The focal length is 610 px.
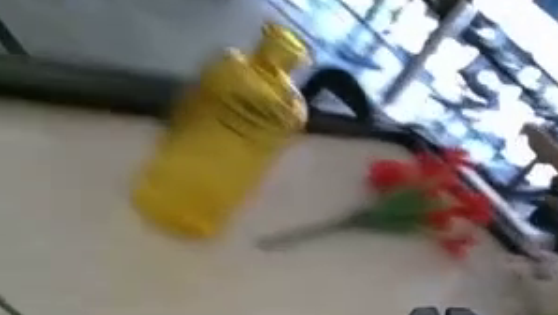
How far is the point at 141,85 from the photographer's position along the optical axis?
0.461m

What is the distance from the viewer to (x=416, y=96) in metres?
4.209

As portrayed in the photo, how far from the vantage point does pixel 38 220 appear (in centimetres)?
32.3

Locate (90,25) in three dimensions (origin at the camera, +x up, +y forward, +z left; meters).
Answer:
(0.506, 2.618, 0.718)

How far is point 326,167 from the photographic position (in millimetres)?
594

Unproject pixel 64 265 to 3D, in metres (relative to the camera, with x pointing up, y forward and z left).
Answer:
(-0.052, 0.307, 0.101)

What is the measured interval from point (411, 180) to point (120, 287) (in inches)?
14.90

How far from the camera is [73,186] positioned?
0.362m

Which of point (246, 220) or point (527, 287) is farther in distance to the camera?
point (527, 287)

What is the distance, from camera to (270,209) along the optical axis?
465mm

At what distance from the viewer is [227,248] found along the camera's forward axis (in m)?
0.392

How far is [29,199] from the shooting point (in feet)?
1.092

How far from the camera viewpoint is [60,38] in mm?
2391

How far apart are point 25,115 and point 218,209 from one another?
0.413 feet

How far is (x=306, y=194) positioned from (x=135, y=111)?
15.1cm

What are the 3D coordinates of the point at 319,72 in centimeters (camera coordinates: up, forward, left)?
(10.0, 74.4, -5.1)

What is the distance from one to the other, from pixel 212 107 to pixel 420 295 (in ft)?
0.820

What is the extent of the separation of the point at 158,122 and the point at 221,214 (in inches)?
5.09

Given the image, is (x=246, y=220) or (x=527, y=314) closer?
(x=246, y=220)

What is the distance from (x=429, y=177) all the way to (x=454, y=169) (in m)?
0.040
